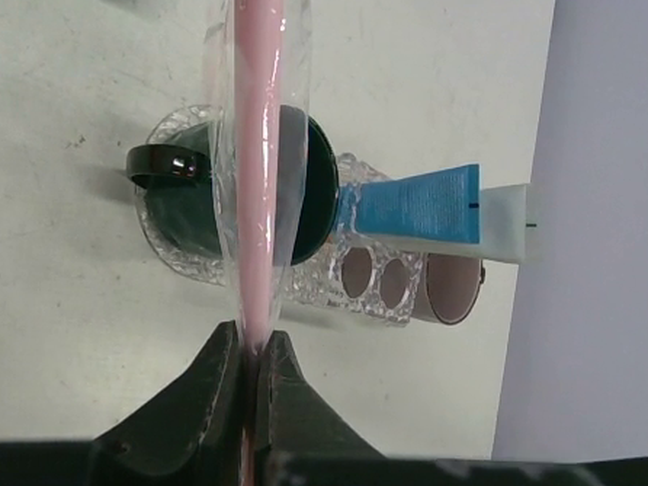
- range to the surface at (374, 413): 54.5 centimetres
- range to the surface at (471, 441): 70.6 centimetres
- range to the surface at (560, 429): 74.9 centimetres
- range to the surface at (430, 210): 35.2 centimetres
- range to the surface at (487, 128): 70.0 centimetres
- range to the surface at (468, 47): 65.6 centimetres
